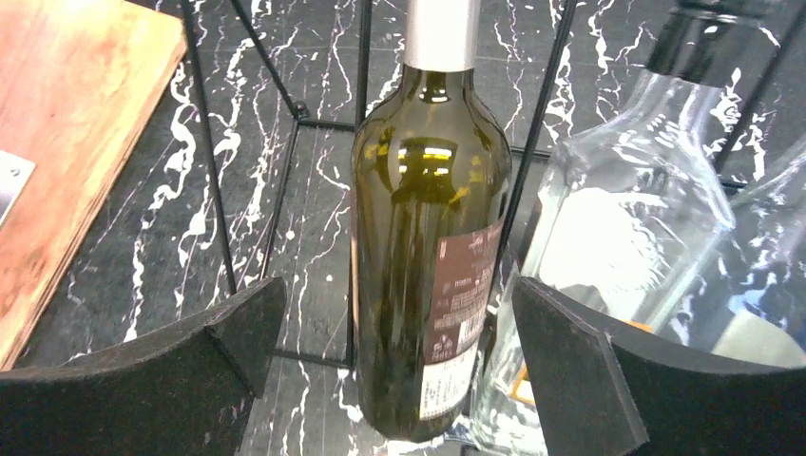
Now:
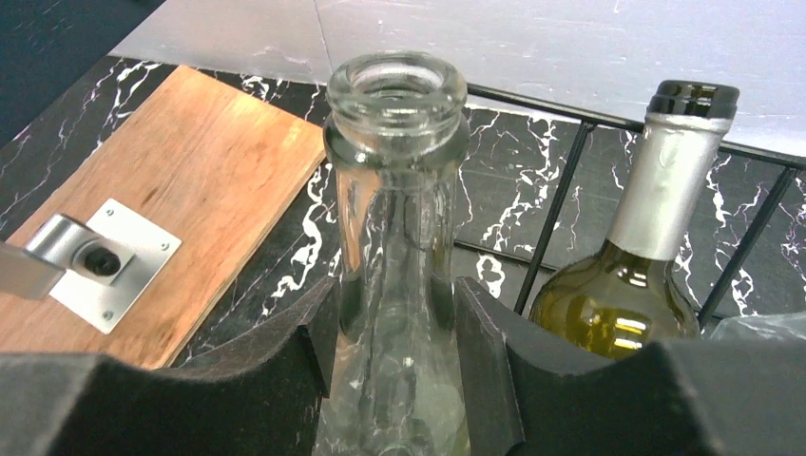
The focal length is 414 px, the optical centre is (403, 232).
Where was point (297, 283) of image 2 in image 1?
[175, 191]
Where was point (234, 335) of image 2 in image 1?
[116, 254]
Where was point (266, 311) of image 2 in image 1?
[146, 224]
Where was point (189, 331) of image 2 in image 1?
[64, 256]
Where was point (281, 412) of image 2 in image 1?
on the gripper
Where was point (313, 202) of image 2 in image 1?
[179, 104]
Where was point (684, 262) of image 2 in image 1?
[567, 113]
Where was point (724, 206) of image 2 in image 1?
[607, 52]
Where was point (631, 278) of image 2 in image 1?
[432, 97]
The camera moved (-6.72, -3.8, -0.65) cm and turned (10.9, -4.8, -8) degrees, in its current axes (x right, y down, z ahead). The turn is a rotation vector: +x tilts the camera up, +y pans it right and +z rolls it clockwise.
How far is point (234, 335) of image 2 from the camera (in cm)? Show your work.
In image 1: (116, 254)
Lens distortion: small
With the camera's turn undone = (116, 254) rotated by (-10.9, 4.8, 8) degrees = (154, 294)
Parallax in x = 154 − 234 = -80 px
Pixels from centre = 154 − 403 = -249 px
Depth = (focal length × move right − pixels from centre × move ahead) / parallax = (414 × (-6.72) − (-249) × (-0.65)) / (-80) = (-2782.08 − 161.85) / (-80) = -2943.93 / (-80) = 36.8 cm
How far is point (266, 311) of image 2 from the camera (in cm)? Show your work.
In image 1: (146, 224)
Lens distortion: small
With the camera's turn undone = (146, 224) rotated by (-10.9, 4.8, 8) degrees = (188, 270)
Parallax in x = 188 − 266 = -78 px
Pixels from centre = 188 − 403 = -215 px
Depth = (focal length × move right − pixels from centre × move ahead) / parallax = (414 × (-6.72) − (-215) × (-0.65)) / (-78) = (-2782.08 − 139.75) / (-78) = -2921.83 / (-78) = 37.5 cm
